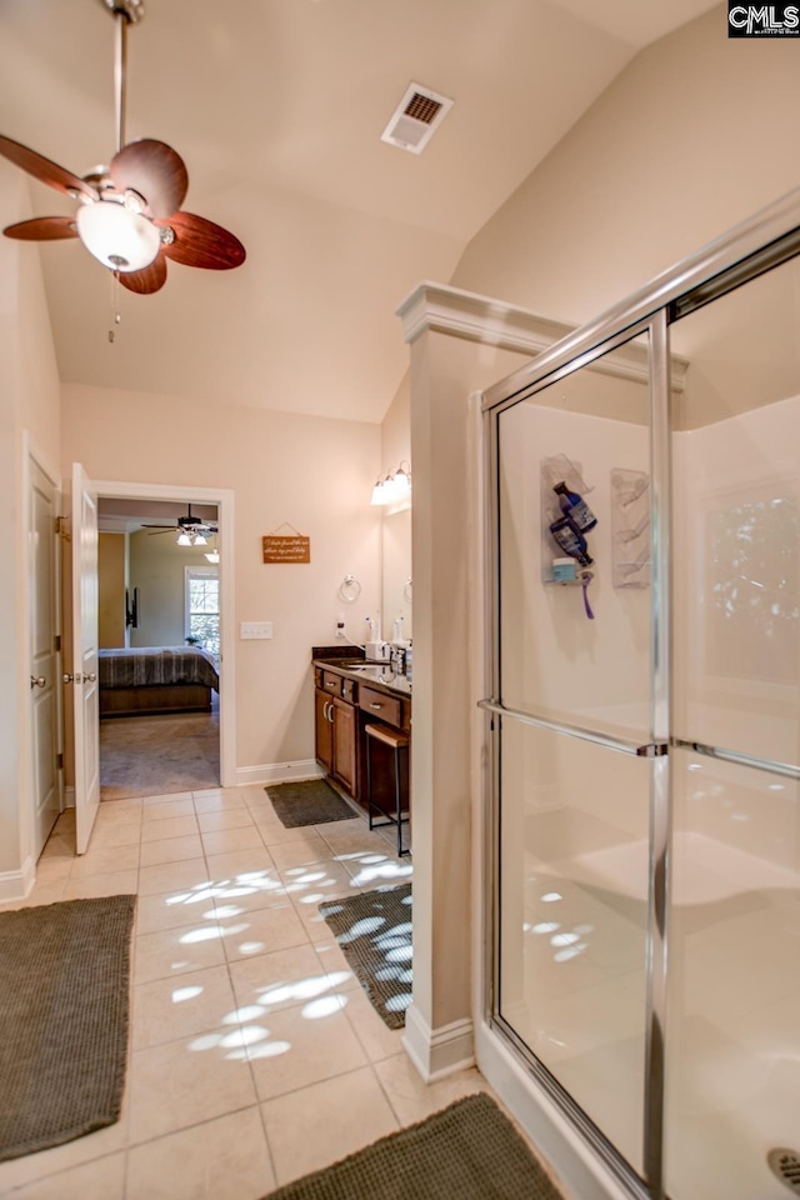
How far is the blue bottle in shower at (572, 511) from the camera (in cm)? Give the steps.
Opposite edges: (556, 484), (591, 530)
True size ≈ 19.9 cm
Size in the image = √((591 − 556)² + (530 − 484)²) = 58 px
Focal length ≈ 580 px
Distance = focal length × true size ÷ size in the image = 580 × 19.9 ÷ 58 = 199.0 cm
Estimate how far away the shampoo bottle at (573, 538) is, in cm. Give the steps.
Opposite edges: (557, 520), (586, 566)
True size ≈ 18.6 cm
Size in the image = √((586 − 557)² + (566 − 520)²) = 54 px
Distance = focal length × true size ÷ size in the image = 580 × 18.6 ÷ 54 = 199.8 cm
